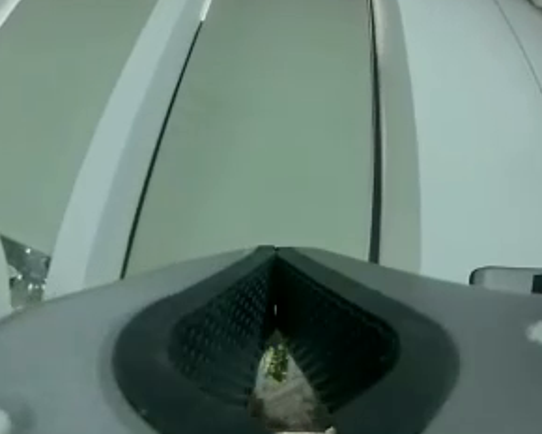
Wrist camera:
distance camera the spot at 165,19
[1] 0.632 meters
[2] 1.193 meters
1
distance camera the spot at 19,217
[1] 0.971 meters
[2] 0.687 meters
2
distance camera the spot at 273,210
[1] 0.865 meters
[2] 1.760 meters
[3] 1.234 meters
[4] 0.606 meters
1
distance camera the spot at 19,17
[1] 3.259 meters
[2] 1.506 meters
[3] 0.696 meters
3
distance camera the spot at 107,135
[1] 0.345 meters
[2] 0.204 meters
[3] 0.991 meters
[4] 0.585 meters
4
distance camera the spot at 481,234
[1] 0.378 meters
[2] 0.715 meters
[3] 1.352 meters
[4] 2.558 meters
2
